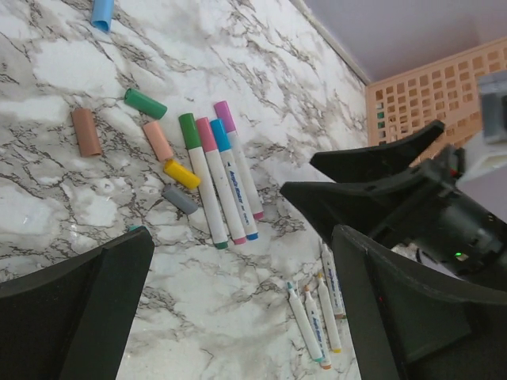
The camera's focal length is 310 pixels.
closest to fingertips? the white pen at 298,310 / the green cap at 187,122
the green cap

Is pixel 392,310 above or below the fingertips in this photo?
below

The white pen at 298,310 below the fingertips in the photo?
yes

